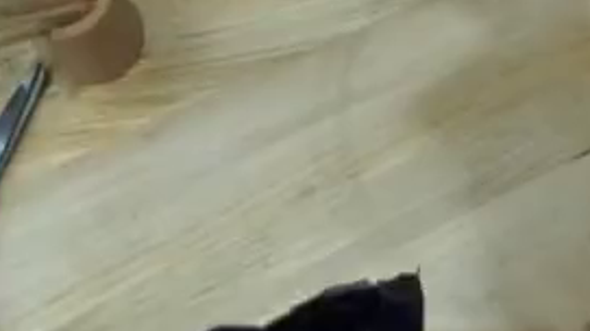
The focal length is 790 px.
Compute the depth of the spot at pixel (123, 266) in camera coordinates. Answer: 47.7 cm.
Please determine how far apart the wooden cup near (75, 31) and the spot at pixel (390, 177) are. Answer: 19.1 cm.
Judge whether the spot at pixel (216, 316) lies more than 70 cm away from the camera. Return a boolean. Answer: False
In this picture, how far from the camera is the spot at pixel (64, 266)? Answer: 48.1 cm.
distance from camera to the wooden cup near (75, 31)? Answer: 46.3 cm.
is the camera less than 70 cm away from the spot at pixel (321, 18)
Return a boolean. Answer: True
